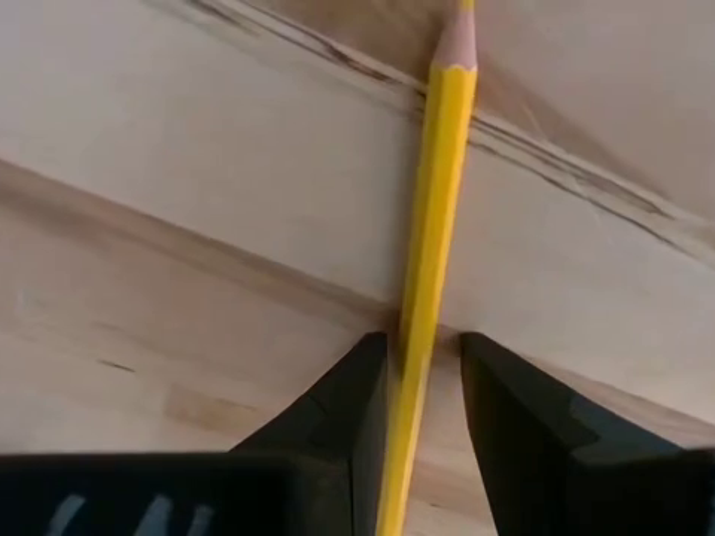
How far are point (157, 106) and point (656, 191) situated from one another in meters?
0.091

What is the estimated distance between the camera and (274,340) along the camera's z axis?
111 millimetres

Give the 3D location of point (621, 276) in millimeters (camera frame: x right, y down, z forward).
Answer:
(54, 2, 96)

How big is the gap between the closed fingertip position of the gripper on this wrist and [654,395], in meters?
0.056

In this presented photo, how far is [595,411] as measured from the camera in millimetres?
67

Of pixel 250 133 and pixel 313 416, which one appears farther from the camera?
pixel 250 133

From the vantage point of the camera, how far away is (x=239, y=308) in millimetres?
108

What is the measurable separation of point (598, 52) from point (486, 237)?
3.7cm

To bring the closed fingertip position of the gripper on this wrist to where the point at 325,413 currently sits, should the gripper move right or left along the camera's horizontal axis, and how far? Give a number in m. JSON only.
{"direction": "left", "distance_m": 0.021}

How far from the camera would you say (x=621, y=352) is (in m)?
0.106

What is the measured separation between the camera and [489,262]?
9.7 cm

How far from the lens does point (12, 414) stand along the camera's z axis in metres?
0.131

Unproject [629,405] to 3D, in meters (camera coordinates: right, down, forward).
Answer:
(0.067, 0.034, 0.115)

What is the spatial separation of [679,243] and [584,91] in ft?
0.124

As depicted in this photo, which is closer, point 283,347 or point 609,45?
point 609,45

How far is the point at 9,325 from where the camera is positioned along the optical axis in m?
0.115

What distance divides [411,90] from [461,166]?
0.051 feet

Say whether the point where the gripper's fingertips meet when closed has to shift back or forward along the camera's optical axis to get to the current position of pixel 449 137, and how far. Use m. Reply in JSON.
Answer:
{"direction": "back", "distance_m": 0.028}

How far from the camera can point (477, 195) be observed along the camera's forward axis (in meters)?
0.090

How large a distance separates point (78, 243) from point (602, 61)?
0.342 feet

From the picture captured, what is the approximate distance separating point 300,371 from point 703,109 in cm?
9.6

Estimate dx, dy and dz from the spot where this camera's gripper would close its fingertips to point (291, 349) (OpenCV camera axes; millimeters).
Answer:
(-32, 0, 4)

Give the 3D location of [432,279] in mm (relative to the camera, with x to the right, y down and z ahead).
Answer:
(15, 2, 95)

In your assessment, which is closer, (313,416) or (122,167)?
(313,416)

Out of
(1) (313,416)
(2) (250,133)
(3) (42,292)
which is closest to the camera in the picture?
(1) (313,416)

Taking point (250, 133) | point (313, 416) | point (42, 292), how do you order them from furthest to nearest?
point (42, 292), point (250, 133), point (313, 416)

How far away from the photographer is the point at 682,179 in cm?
8.5
